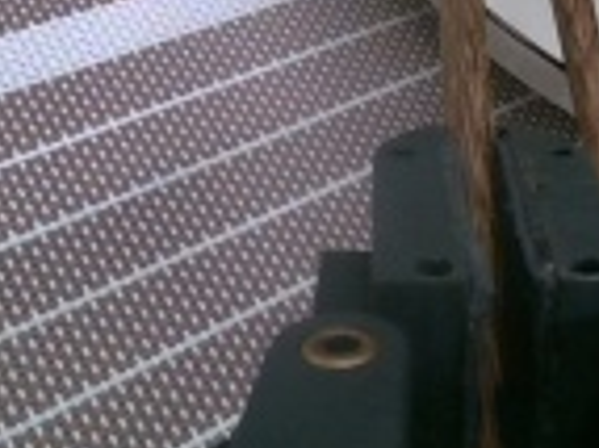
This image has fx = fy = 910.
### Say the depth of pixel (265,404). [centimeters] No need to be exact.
7

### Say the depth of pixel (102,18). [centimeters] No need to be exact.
16

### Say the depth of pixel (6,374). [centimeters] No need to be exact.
13

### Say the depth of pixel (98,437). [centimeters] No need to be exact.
13

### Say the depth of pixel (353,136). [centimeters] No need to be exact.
16

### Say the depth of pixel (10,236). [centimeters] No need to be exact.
14

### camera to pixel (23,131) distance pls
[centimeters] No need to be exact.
15

